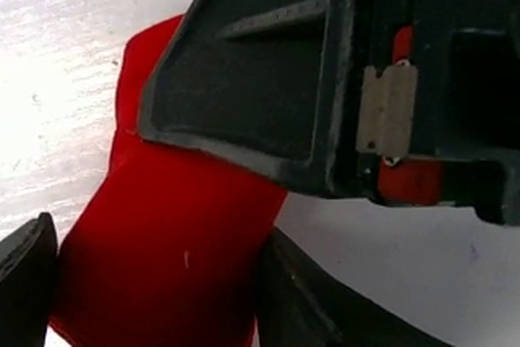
Guess how far the red fabric sock is from the lens. Answer in centimeters. Round it. Answer: About 13 cm
